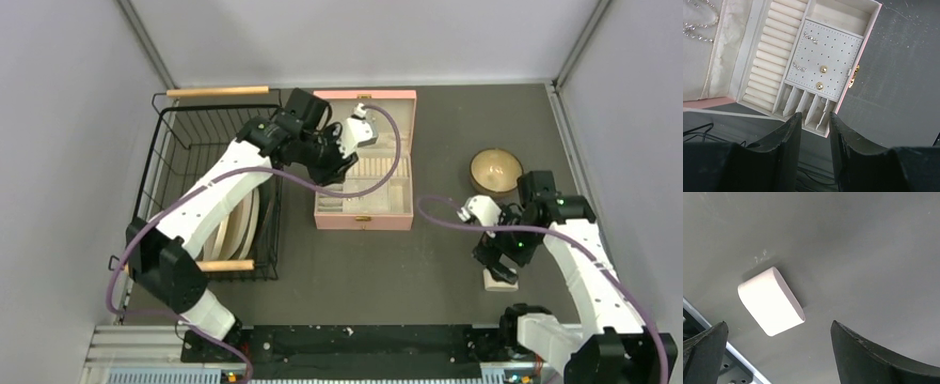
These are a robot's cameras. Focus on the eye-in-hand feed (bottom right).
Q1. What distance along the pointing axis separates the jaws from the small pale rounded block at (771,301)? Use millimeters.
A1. Counting only the direction the gripper points, the small pale rounded block at (771,301) is ahead of the jaw tips by 50 mm.

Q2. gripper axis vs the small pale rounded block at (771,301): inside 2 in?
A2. Yes.

